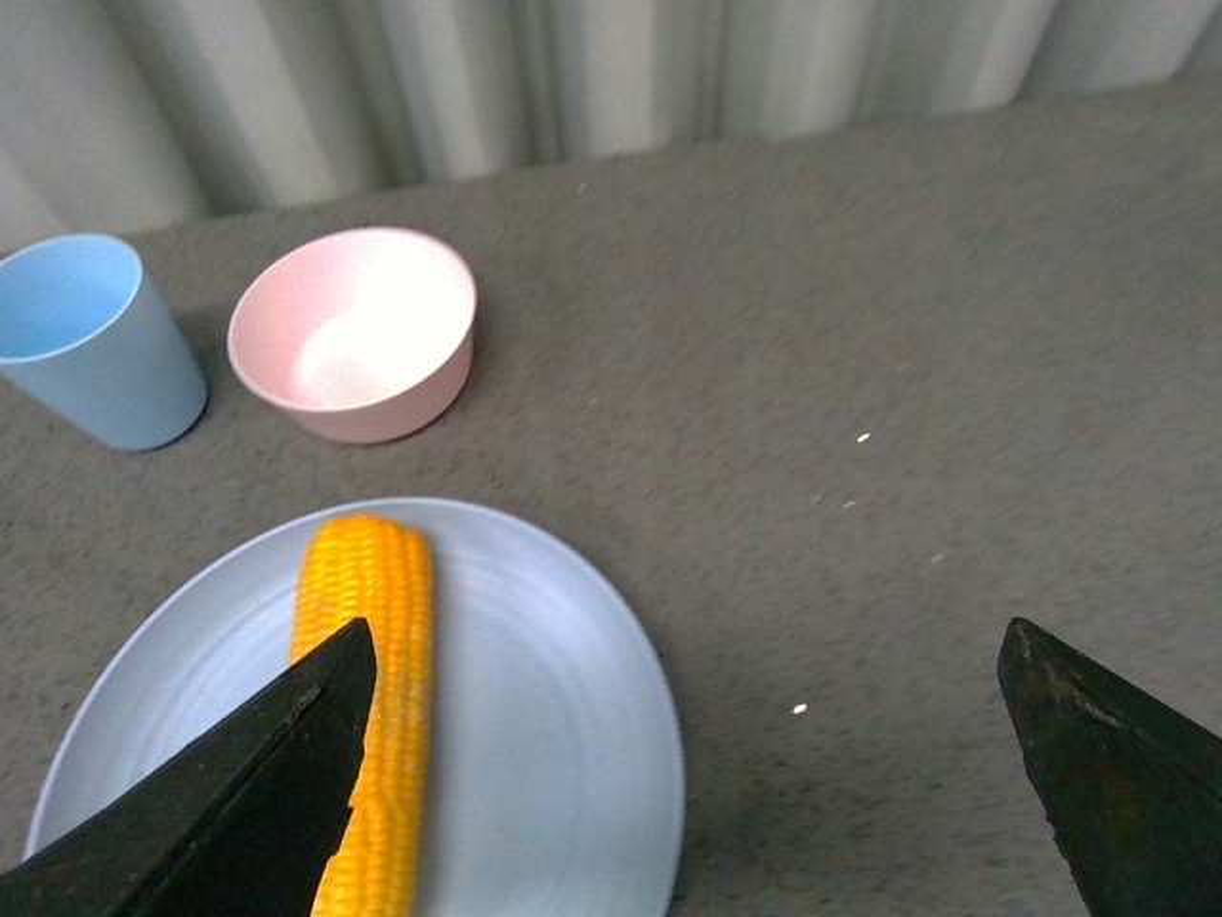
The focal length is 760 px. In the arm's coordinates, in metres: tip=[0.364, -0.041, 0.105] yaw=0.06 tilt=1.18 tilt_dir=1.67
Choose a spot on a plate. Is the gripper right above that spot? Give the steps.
Plate: at (554, 810)
Where the gripper would land: (675, 878)
Gap right in the image ≈ -0.043 m
Gap up in the image ≈ 0.025 m
Image right, in the arm's axes = (cos(yaw), sin(yaw)) = (cos(0.06), sin(0.06)) = (0.998, 0.060)
Image up, in the arm's axes = (-sin(yaw), cos(yaw)) = (-0.060, 0.998)
Move = gap right * image right + gap up * image up = -0.043 * (0.998, 0.060) + 0.025 * (-0.060, 0.998) = (-0.044, 0.022) m
Goal = tip + move = (0.364, -0.041) + (-0.044, 0.022) = (0.320, -0.019) m
Distance to move = sqrt((-0.044)^2 + 0.022^2) = 0.049 m
Lined up (within 0.02 m)? 0.049 >= 0.02, so no
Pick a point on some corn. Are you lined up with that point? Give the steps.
Corn: at (367, 568)
Where the gripper would land: (675, 878)
Gap right in the image ≈ -0.111 m
Gap up in the image ≈ 0.099 m
Image right, in the arm's axes = (cos(yaw), sin(yaw)) = (cos(0.06), sin(0.06)) = (0.998, 0.060)
Image up, in the arm's axes = (-sin(yaw), cos(yaw)) = (-0.060, 0.998)
Move = gap right * image right + gap up * image up = -0.111 * (0.998, 0.060) + 0.099 * (-0.060, 0.998) = (-0.117, 0.092) m
Goal = tip + move = (0.364, -0.041) + (-0.117, 0.092) = (0.247, 0.051) m
Distance to move = sqrt((-0.117)^2 + 0.092^2) = 0.149 m
Lined up (within 0.02 m)? 0.149 >= 0.02, so no
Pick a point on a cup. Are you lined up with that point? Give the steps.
Cup: at (90, 339)
Where the gripper would land: (675, 878)
Gap right in the image ≈ -0.234 m
Gap up in the image ≈ 0.186 m
Image right, in the arm's axes = (cos(yaw), sin(yaw)) = (cos(0.06), sin(0.06)) = (0.998, 0.060)
Image up, in the arm's axes = (-sin(yaw), cos(yaw)) = (-0.060, 0.998)
Move = gap right * image right + gap up * image up = -0.234 * (0.998, 0.060) + 0.186 * (-0.060, 0.998) = (-0.245, 0.172) m
Goal = tip + move = (0.364, -0.041) + (-0.245, 0.172) = (0.119, 0.131) m
Distance to move = sqrt((-0.245)^2 + 0.172^2) = 0.299 m
Lined up (within 0.02 m)? 0.299 >= 0.02, so no
